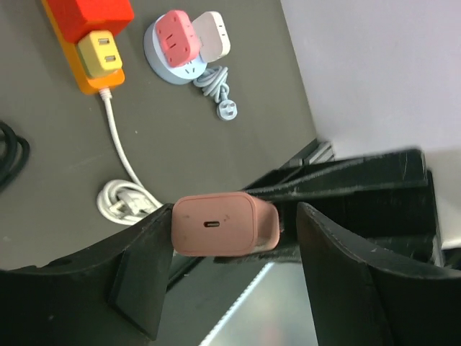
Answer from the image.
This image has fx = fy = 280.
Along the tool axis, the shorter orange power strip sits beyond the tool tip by 21.3 cm.
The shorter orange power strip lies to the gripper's left.
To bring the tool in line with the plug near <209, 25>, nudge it left.
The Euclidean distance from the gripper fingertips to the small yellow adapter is 24.9 cm.
